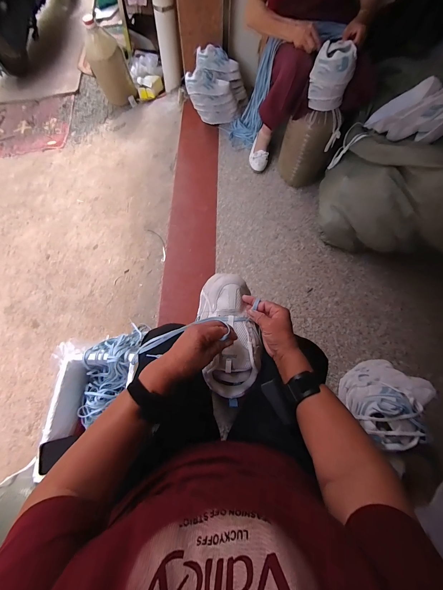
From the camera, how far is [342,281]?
3.350 ft

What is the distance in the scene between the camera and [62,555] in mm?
239

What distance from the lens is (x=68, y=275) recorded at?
1.108 m

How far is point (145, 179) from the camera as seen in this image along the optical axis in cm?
126.6

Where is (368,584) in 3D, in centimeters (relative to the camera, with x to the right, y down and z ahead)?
(11.1, 21.9, 18.9)

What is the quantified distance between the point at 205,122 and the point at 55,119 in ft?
3.109

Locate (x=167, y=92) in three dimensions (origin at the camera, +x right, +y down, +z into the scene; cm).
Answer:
(-32.8, -122.6, 151.1)

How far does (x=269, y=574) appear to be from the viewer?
19.8cm

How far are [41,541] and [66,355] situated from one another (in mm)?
649

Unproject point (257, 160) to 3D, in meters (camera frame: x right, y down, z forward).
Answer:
(0.177, -0.658, 1.217)

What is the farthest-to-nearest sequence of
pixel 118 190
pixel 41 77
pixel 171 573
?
pixel 41 77 > pixel 118 190 > pixel 171 573

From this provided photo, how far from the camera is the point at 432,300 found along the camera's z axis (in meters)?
0.977

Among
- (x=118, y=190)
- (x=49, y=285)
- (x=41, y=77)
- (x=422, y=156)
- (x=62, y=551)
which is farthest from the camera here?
(x=41, y=77)

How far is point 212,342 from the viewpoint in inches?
15.62

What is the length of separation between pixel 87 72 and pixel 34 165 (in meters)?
0.781

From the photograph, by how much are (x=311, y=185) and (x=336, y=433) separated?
44.57 inches

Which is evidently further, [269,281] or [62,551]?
[269,281]

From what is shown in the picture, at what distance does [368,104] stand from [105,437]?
1.377m

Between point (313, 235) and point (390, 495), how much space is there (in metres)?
0.983

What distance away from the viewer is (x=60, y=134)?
149.8cm

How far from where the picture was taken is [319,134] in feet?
3.208

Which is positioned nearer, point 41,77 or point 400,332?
point 400,332

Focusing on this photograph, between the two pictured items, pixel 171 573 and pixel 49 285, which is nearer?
pixel 171 573
